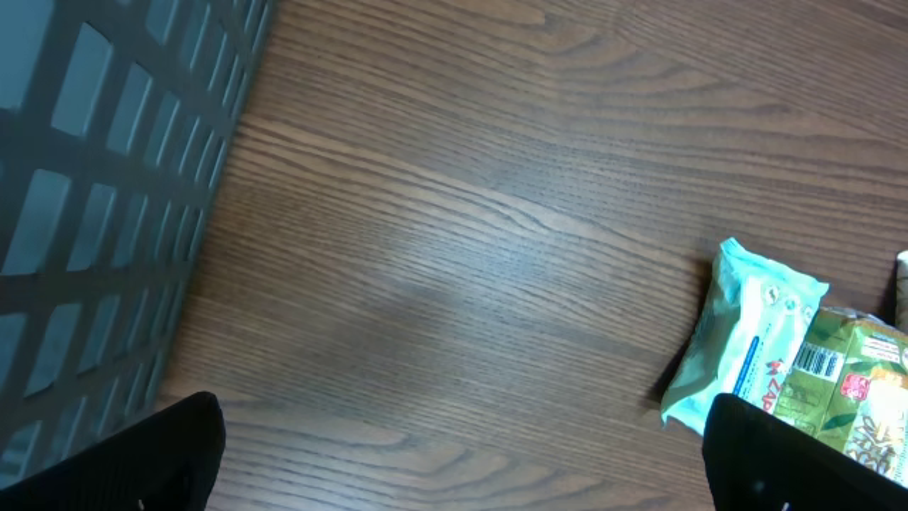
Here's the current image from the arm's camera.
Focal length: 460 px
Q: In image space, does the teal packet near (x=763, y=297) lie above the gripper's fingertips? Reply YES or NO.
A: YES.
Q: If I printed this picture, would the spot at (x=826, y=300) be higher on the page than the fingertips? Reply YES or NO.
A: YES.
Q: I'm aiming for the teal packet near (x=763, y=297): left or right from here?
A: Hmm, right.
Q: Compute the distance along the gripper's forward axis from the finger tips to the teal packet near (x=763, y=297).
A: Around 172 mm to go.
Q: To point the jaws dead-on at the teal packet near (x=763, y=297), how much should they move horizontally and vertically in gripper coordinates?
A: The in-plane displacement from the gripper axis to the teal packet near (x=763, y=297) amounts to 190 mm to the right and 74 mm down.
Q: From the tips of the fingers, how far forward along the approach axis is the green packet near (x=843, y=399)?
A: 152 mm.
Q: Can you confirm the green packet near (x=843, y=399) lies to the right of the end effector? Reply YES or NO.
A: YES
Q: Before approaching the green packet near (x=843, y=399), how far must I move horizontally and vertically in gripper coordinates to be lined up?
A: Shift 248 mm to the right and 138 mm down.
